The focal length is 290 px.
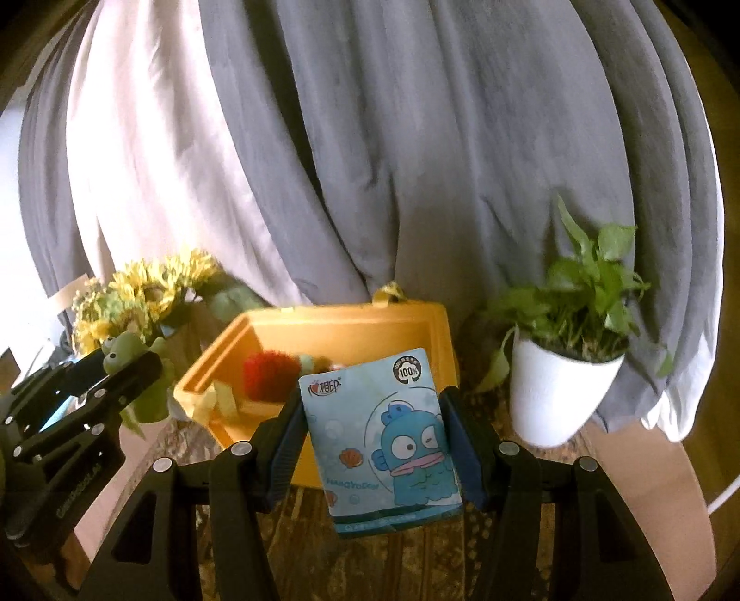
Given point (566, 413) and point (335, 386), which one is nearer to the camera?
point (335, 386)

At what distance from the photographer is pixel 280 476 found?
74 mm

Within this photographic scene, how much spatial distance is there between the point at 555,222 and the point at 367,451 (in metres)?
0.336

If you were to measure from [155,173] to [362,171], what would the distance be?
0.365 m

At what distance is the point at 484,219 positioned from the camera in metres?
0.368

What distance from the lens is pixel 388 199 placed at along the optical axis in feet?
1.132

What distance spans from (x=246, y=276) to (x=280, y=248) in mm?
82

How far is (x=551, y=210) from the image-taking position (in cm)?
27.2

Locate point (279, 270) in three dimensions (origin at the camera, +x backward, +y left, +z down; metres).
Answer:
(-0.483, 0.168, -0.084)

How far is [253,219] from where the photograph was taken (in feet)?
1.432

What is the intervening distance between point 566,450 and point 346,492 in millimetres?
336

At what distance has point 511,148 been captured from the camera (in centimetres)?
26.9

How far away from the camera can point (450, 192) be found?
28.1 cm

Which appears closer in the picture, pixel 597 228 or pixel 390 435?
pixel 390 435

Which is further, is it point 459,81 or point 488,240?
point 488,240

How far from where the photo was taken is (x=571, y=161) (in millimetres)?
215

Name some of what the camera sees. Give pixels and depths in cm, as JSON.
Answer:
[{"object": "shared yellow basket", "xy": [352, 324], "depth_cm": 37.3}]

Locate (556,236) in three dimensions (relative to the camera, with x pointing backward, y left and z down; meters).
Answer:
(-0.302, -0.234, -0.105)
